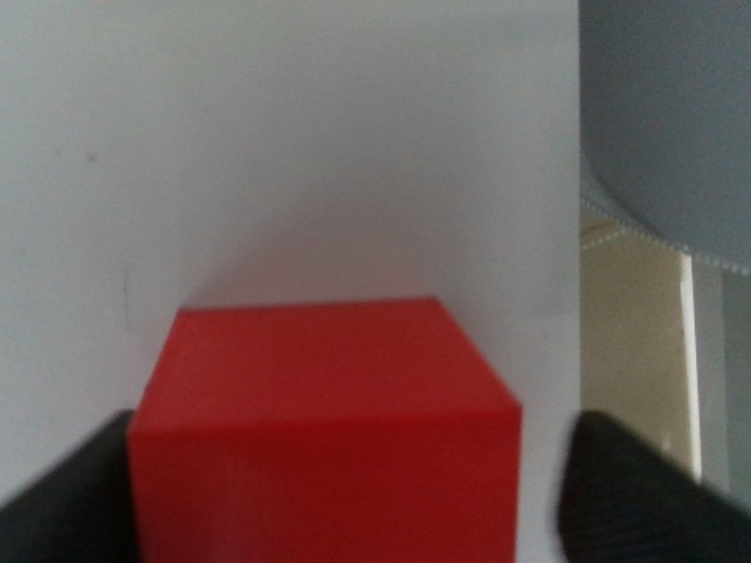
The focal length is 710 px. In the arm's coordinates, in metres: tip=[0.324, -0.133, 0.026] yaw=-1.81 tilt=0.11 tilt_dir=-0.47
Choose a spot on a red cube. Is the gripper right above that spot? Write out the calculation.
Red cube: at (323, 430)
Where the gripper would land: (359, 468)
Offset right in the image ≈ -0.006 m
Offset up in the image ≈ 0.017 m
Image right, in the arm's axes = (cos(yaw), sin(yaw)) = (cos(-1.81), sin(-1.81)) = (-0.237, -0.972)
Image up, in the arm's axes = (-sin(yaw), cos(yaw)) = (0.972, -0.237)
Move = offset right × image right + offset up × image up = -0.006 × (-0.237, -0.972) + 0.017 × (0.972, -0.237) = (0.018, 0.002) m
New position = tip + move = (0.324, -0.133) + (0.018, 0.002) = (0.342, -0.131) m
Distance to move = √(0.018² + 0.002²) = 0.018 m
Lined up (within 0.02 m)? 0.018 < 0.02, so yes
